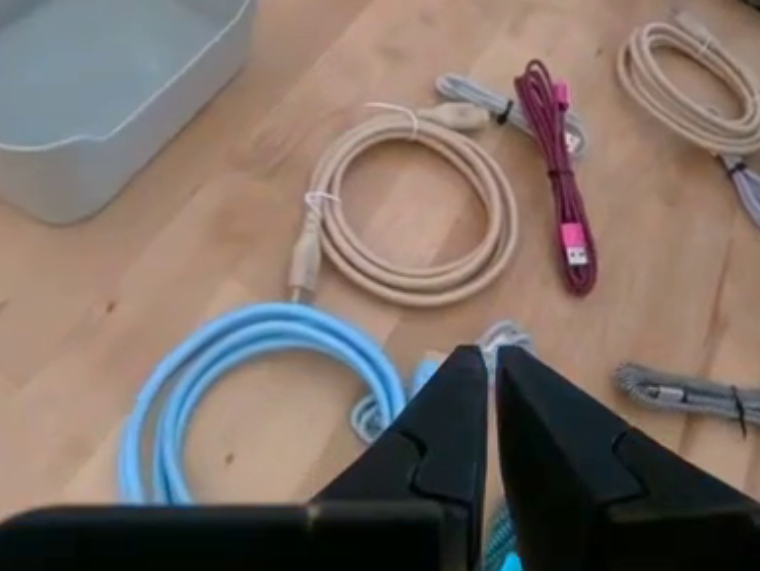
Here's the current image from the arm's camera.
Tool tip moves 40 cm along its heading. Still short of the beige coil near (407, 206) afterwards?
No.
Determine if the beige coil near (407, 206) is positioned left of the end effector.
Yes.
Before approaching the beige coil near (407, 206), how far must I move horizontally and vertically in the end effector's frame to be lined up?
Left 2.4 cm, down 5.7 cm.
